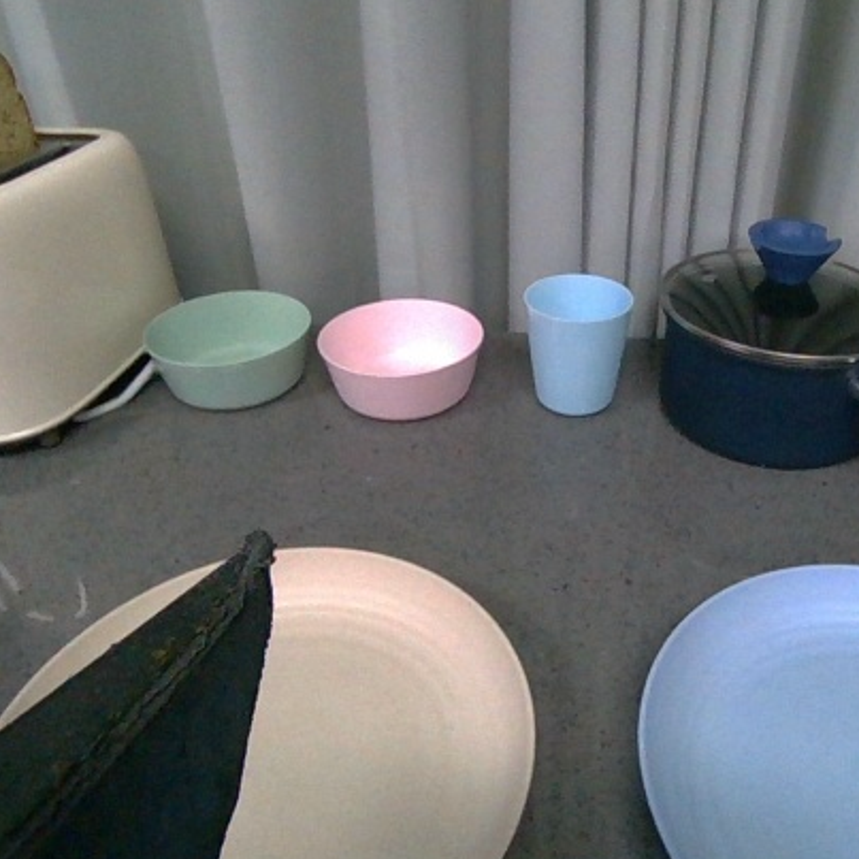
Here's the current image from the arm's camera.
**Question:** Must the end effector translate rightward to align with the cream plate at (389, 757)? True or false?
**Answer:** false

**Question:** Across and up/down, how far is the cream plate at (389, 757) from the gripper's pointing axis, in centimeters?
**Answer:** 7.4 cm to the left / 24.6 cm down

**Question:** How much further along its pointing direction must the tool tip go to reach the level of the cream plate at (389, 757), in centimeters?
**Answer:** 15.4 cm

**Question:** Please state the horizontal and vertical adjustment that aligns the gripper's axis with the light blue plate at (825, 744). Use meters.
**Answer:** 0.116 m to the right / 0.255 m down

